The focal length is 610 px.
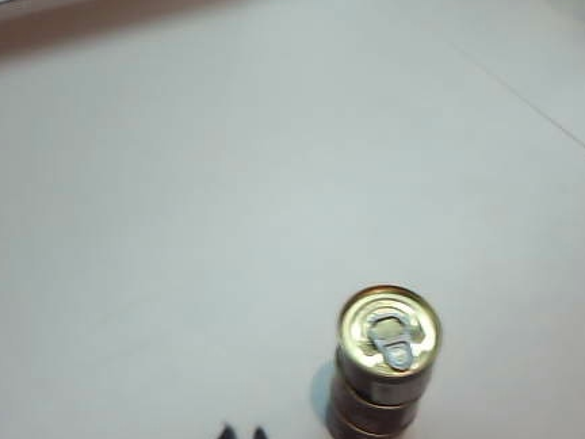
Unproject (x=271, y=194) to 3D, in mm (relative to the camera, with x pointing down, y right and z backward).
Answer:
(-21, -18, -524)

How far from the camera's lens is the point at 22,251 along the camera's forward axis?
470 millimetres

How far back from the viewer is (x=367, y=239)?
1.634 ft

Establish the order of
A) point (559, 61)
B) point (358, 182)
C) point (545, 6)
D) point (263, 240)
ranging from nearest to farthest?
1. point (263, 240)
2. point (358, 182)
3. point (559, 61)
4. point (545, 6)

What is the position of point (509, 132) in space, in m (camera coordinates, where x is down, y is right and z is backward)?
(-0.086, 0.213, -0.597)

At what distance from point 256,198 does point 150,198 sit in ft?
0.287

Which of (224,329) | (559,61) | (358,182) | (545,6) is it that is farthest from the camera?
(545,6)

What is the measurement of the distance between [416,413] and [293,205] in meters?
0.209

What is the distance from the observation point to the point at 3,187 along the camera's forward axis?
0.510 m

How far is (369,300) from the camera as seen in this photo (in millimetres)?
332

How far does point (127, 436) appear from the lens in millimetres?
383

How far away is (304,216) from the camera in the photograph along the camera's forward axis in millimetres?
509

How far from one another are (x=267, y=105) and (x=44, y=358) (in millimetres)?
311

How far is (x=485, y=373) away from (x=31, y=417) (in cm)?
29.7

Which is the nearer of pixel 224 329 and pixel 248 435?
pixel 248 435

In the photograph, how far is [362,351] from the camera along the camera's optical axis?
0.315 meters

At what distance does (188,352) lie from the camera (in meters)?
0.423

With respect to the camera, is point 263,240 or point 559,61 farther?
point 559,61

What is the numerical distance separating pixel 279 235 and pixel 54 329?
17.8 cm

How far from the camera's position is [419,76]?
0.650 metres

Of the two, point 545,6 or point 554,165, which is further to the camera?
point 545,6

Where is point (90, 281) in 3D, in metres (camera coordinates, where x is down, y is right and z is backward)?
(0.045, -0.148, -0.456)

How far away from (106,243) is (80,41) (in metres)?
0.280
